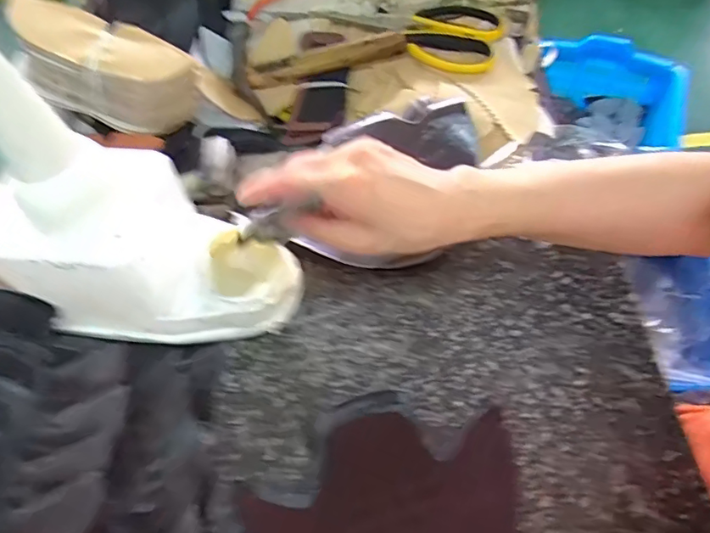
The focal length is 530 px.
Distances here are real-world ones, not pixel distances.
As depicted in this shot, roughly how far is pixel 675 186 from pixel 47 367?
468mm

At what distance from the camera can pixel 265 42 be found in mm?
590

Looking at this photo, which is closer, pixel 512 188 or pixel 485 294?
pixel 512 188

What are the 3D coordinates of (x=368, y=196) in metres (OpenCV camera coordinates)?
(0.008, -0.043, 0.320)

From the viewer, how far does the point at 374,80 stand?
567 millimetres

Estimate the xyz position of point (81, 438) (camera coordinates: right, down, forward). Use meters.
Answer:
(-0.200, 0.125, 0.380)

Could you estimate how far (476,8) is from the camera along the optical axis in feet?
1.971

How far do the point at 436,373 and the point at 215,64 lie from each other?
0.408 m

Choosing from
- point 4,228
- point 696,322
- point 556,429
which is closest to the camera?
point 4,228

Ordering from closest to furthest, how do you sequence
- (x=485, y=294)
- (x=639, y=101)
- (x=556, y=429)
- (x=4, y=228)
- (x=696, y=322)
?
1. (x=4, y=228)
2. (x=556, y=429)
3. (x=485, y=294)
4. (x=696, y=322)
5. (x=639, y=101)

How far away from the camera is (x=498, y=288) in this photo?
45.7 centimetres

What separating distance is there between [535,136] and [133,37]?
0.390 meters

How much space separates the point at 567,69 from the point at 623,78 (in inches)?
5.59

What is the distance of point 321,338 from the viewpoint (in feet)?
1.440

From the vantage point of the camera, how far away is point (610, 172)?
36.8 cm

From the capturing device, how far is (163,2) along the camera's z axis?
0.522 meters

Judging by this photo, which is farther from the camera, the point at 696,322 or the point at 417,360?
the point at 696,322

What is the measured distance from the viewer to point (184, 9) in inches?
20.84

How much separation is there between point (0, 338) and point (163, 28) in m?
0.353

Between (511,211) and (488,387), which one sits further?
(488,387)

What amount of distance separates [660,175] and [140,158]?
0.362m

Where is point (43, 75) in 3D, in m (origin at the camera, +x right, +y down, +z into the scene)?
(-0.290, -0.177, 0.474)

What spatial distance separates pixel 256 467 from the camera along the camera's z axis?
39.0cm
